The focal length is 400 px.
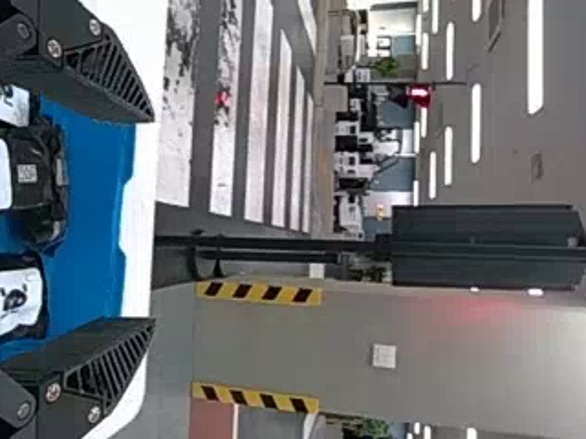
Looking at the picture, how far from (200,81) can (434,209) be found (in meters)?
1.680

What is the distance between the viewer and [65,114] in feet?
1.401

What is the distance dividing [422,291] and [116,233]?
7.054 ft

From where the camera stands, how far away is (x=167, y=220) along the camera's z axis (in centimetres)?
214.6

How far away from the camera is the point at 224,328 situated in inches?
96.44

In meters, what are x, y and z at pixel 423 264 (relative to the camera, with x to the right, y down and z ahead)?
(0.520, 0.178, 1.579)

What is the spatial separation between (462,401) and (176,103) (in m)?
2.255

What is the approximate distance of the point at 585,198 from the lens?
2.987m

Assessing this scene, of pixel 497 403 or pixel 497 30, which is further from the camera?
pixel 497 30

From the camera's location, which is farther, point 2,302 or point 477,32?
point 477,32

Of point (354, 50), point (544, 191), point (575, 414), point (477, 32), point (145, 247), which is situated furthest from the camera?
point (354, 50)

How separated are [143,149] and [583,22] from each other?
3964 mm

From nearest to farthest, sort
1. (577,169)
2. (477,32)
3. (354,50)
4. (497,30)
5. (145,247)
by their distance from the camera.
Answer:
(145,247)
(577,169)
(497,30)
(477,32)
(354,50)

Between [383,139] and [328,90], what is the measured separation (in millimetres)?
1512

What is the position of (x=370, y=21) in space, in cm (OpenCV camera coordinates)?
(152.1, -389.4, 772.8)

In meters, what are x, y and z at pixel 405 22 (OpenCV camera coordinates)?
(2.160, -3.786, 7.578)

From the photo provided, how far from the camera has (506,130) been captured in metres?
4.590

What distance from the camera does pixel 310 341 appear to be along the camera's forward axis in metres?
2.331

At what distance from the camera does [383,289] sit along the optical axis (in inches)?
92.10

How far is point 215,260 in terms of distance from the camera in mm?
2728

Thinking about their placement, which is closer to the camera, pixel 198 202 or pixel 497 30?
pixel 198 202

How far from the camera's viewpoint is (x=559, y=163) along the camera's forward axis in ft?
11.094

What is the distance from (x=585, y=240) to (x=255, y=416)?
10.533ft
